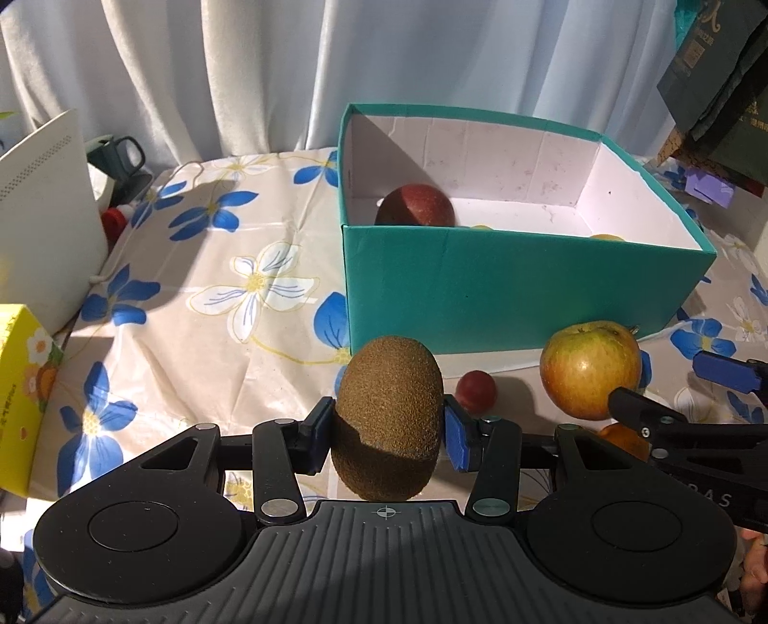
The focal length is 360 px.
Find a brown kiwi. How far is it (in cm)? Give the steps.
Position in the image: (388, 423)
Opposite edges: (336, 413), (441, 423)
Size in the image = sqrt((441 - 336)^2 + (423 - 413)^2) = 105 px
Physical size: about 3.8 cm
Distance = focal length * physical size / size in the image = 360 * 3.8 / 105 = 13.0 cm
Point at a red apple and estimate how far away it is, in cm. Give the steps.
Position in the image: (412, 204)
Opposite edges: (381, 203), (451, 205)
Size in the image = sqrt((451 - 381)^2 + (205 - 203)^2) = 70 px
Physical size: about 5.5 cm
Distance = focal length * physical size / size in the image = 360 * 5.5 / 70 = 28.3 cm
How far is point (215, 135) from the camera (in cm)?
41.7
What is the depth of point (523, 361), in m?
0.247
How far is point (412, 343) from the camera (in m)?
0.144
